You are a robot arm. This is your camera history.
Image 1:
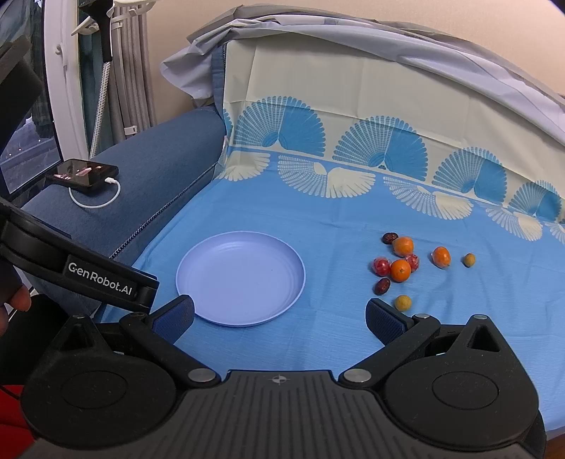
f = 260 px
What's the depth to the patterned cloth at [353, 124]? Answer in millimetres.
652 millimetres
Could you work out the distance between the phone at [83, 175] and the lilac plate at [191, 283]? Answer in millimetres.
263 millimetres
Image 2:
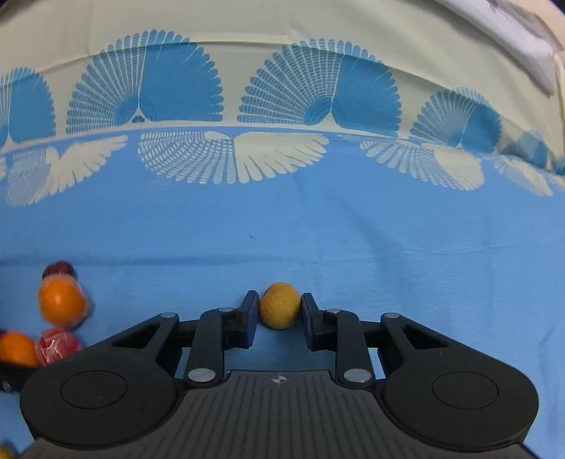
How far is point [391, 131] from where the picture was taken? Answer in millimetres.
406 millimetres
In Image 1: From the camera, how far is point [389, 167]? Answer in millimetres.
679 millimetres
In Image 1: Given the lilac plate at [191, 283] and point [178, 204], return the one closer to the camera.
The lilac plate at [191, 283]
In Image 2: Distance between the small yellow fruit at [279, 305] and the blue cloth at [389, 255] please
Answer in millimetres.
112 millimetres
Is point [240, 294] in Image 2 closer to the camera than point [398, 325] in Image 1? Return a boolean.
False
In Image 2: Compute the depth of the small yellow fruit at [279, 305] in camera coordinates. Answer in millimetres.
129 millimetres
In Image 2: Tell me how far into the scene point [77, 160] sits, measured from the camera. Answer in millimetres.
296 millimetres
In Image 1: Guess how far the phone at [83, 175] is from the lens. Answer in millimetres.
342 millimetres
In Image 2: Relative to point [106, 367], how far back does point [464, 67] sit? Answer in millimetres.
287 millimetres
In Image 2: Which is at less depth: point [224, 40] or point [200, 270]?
Point [200, 270]
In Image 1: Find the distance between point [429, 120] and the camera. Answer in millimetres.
590 millimetres
